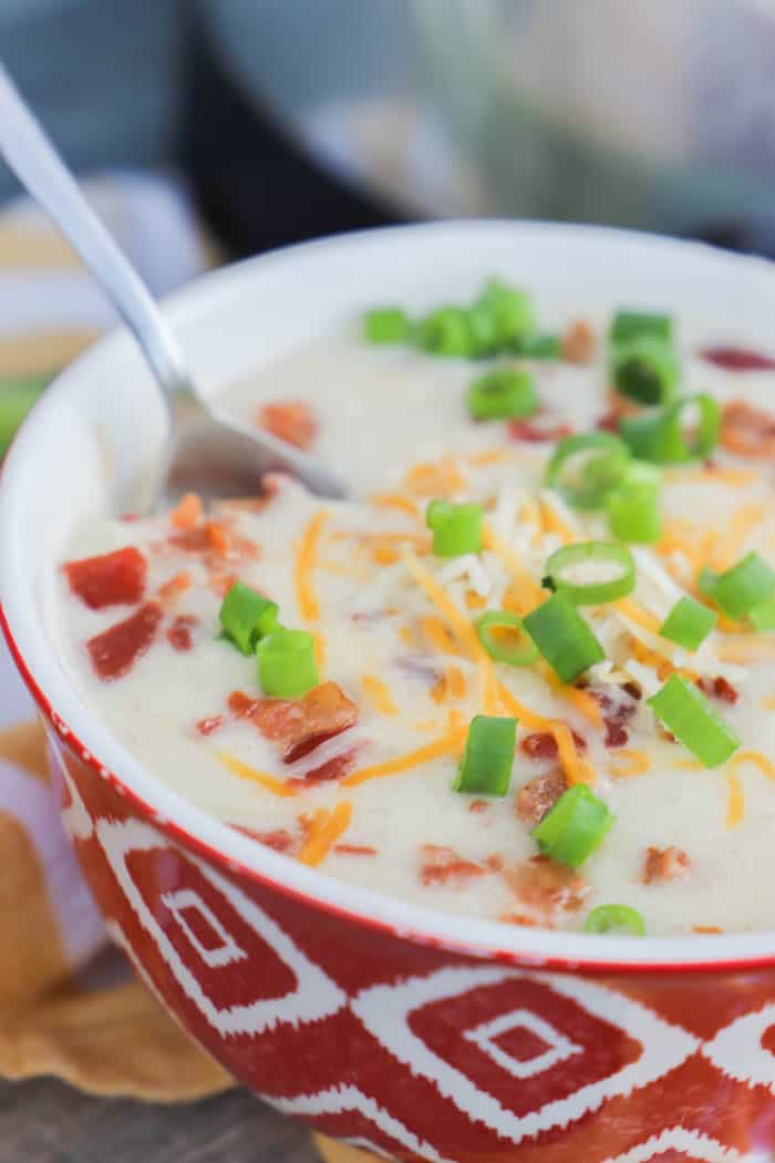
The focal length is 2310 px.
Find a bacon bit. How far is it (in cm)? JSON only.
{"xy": [298, 718], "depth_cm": 34.3}
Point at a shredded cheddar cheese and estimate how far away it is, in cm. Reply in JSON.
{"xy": [410, 759], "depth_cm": 33.7}
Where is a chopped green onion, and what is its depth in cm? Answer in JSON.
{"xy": [671, 432], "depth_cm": 40.9}
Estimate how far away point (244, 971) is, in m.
0.314
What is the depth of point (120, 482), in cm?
40.6
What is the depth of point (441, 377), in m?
0.437
